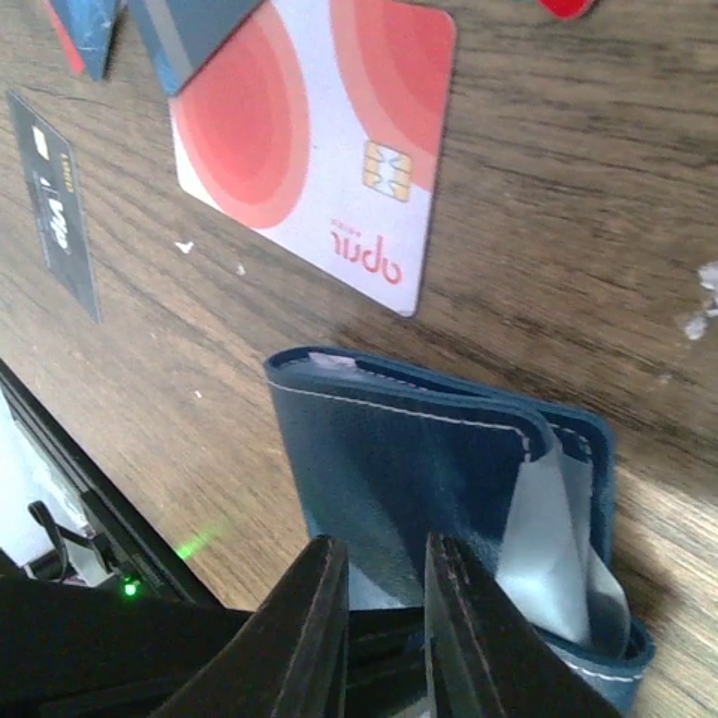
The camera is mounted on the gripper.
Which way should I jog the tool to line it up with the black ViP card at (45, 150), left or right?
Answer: left
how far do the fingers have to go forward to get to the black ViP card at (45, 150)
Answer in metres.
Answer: 0.161 metres
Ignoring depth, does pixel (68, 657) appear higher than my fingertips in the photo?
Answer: no
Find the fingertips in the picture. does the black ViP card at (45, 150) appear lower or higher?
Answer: higher
